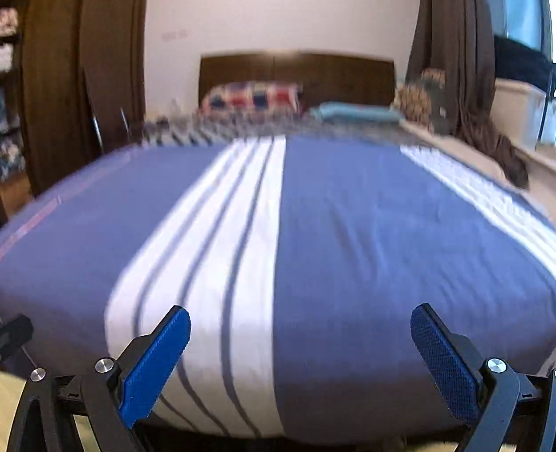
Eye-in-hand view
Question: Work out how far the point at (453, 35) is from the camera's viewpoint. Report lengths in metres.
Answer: 1.06 m.

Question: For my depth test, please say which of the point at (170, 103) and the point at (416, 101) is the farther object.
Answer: The point at (170, 103).

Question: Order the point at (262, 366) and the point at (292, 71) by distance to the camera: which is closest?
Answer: The point at (262, 366).

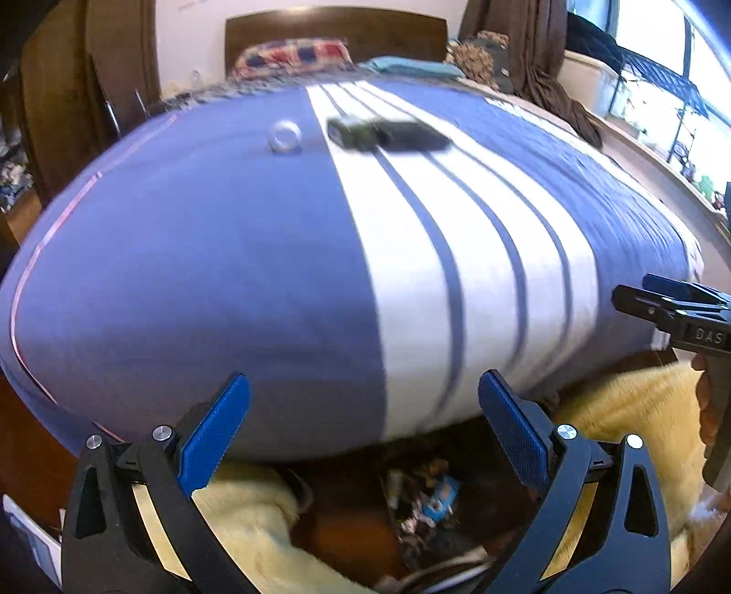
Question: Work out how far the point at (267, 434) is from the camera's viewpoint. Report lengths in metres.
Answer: 0.18 m.

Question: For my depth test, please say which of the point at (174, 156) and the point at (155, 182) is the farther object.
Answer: The point at (174, 156).

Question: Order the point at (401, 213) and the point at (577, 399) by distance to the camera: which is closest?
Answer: The point at (401, 213).

